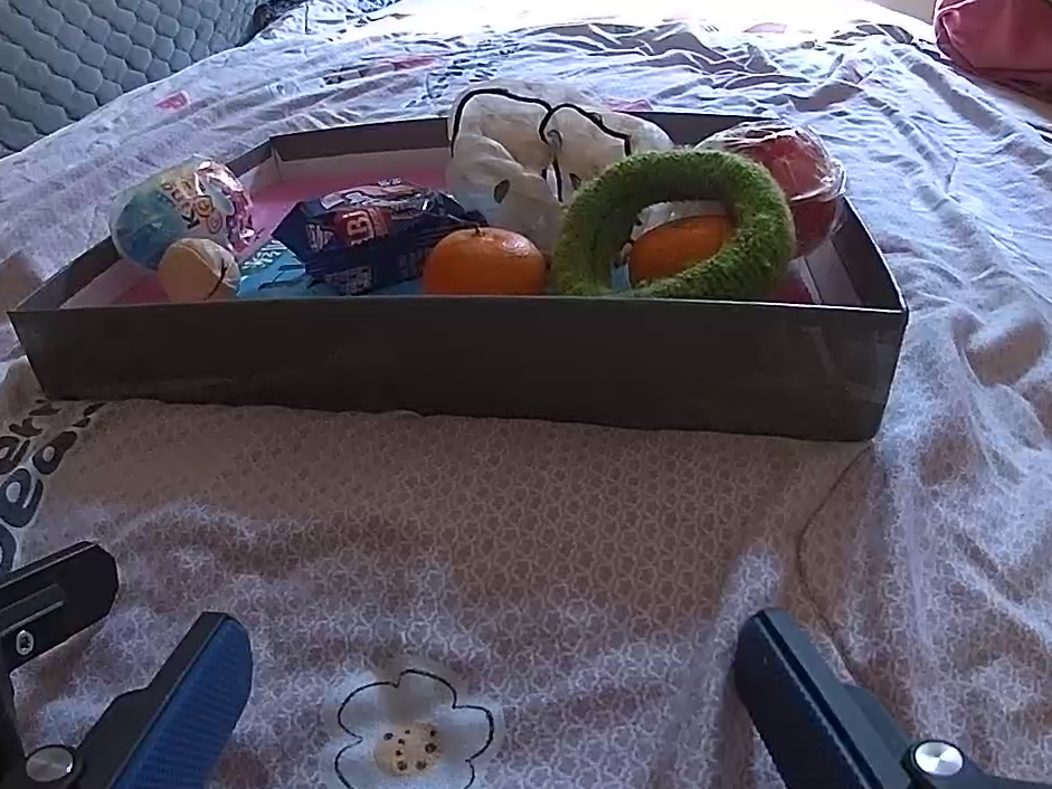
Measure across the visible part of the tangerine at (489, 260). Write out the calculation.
Actual span ≈ 3.7 cm
Edge pixels: (426, 260), (546, 260)
Span in the image = 546 − 426 = 120 px
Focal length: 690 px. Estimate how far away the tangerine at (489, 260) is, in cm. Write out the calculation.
Depth = focal length × actual span ÷ span in the image = 690 × 3.7 ÷ 120 = 21.3 cm
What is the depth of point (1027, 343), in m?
0.197
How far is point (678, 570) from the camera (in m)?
0.142
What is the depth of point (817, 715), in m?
0.081
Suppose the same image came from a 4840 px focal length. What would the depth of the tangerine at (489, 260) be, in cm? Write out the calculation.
Depth = focal length × actual span ÷ span in the image = 4840 × 3.7 ÷ 120 = 149.2 cm
